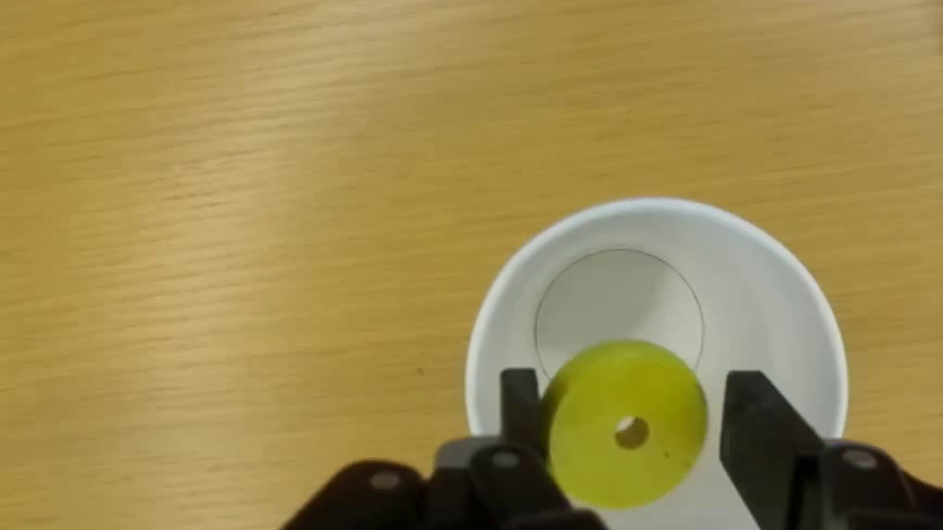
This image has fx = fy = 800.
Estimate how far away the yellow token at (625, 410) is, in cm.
18.5
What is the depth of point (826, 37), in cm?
27.8
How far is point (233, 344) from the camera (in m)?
0.310
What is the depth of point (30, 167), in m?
0.310
